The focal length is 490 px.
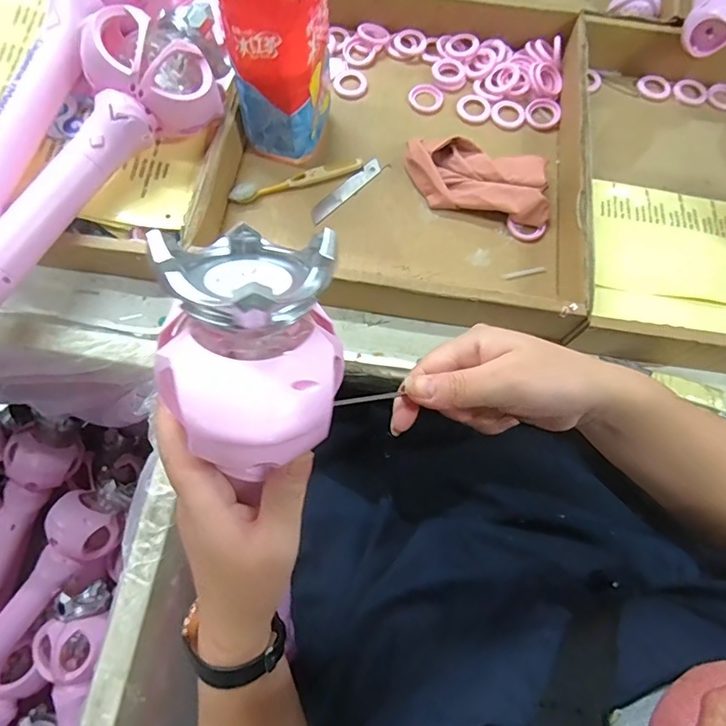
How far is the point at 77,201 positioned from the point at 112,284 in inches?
3.43

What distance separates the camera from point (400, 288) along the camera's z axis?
0.409 metres

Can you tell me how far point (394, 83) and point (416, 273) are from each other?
0.241 metres

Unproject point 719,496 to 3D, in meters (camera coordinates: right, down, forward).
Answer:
(0.228, 0.085, 0.314)

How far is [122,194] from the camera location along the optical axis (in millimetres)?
448

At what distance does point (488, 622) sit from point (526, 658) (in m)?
0.069

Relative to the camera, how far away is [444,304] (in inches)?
16.64

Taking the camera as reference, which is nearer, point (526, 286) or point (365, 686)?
point (365, 686)

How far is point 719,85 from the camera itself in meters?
0.560

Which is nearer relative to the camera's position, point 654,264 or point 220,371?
point 220,371

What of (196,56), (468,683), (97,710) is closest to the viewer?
(468,683)

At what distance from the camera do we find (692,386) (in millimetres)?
444

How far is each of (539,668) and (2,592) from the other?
0.698 metres

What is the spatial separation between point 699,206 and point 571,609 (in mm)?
424

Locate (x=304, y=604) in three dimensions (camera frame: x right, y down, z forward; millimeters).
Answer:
(-53, 220, 446)

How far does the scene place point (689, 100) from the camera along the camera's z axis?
0.565 metres

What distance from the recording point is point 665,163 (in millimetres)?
531

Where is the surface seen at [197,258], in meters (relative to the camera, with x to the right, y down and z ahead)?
(-0.076, -0.048, 0.226)

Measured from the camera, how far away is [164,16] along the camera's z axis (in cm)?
44.1

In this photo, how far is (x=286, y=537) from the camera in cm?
25.0

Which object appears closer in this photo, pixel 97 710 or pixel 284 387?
pixel 284 387

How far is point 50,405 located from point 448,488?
0.452 metres

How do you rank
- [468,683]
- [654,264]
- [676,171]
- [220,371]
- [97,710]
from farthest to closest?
[676,171] → [654,264] → [97,710] → [468,683] → [220,371]
